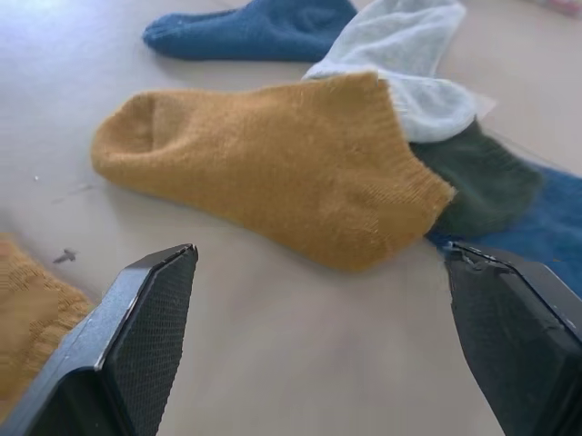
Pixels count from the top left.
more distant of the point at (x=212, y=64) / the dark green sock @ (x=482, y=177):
the point at (x=212, y=64)
